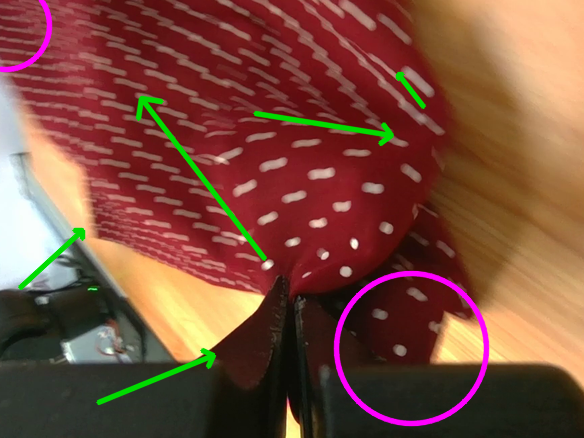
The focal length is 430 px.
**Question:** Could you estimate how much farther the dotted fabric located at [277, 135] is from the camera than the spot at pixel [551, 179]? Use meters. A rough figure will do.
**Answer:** 0.02 m

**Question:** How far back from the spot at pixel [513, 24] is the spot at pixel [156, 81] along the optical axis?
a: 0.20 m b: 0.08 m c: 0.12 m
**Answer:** b

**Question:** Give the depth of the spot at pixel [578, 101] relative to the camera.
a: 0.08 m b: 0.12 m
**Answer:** b

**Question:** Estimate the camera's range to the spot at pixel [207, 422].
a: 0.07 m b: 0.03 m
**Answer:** b

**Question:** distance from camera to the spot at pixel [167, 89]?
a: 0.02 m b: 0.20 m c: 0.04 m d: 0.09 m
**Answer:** b

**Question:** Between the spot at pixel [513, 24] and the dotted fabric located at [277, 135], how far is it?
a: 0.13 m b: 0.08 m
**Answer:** b

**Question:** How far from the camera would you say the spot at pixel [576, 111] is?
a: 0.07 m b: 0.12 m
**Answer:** b

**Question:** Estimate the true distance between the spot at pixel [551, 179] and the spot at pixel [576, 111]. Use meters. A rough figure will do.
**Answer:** 0.02 m

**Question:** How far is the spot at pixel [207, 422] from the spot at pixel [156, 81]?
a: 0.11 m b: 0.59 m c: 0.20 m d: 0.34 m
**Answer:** c

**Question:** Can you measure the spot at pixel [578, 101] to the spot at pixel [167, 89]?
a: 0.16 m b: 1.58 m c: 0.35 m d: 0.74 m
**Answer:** a

